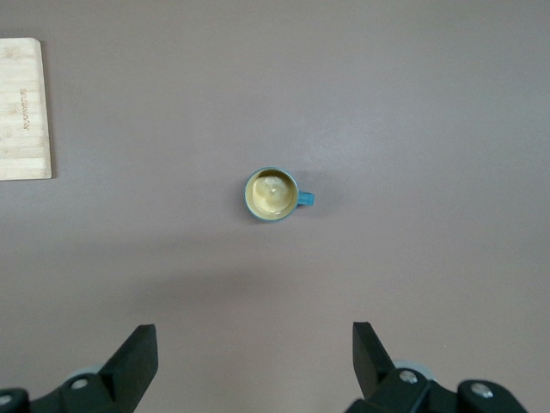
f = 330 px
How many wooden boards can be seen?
There is one wooden board in view.
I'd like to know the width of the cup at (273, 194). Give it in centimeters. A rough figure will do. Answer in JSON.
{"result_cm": 9}
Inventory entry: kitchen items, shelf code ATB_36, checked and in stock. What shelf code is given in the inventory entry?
The shelf code is ATB_36.
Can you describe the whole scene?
A mug with a blue handle and a pale inside sits near the middle of a plain greyish surface, seen from above. Part of a light wooden board comes in from the left edge. Two black gripper fingers reach in from the bottom corners.
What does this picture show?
It shows a mug with a blue handle on a plain greyish surface, with part of a light wooden board at the left and black gripper parts at the bottom.
